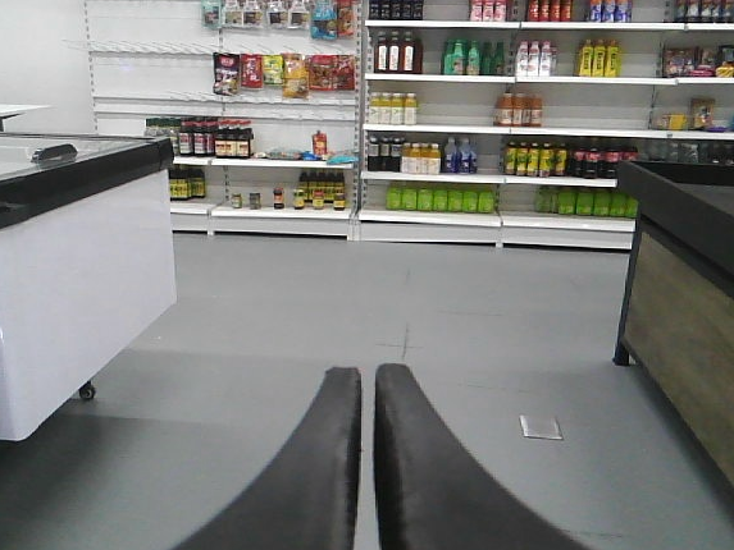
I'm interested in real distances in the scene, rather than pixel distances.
### how far away is pixel <322, 468> from pixel <249, 403>
202 centimeters.

### Which has more distance from the camera: the wood-panelled display stand at <698, 339> or pixel <530, 142>?
Pixel <530, 142>.

### Is pixel <255, 244> further away from the camera than pixel <683, 415>? Return a boolean.
True

### Note to self: check how much farther pixel <401, 159> is from the camera than pixel <322, 468>.
383 centimeters.

### Depth to pixel <237, 422>, please.
192 centimeters.

### Depth reading at pixel <249, 403>?
203 centimeters.

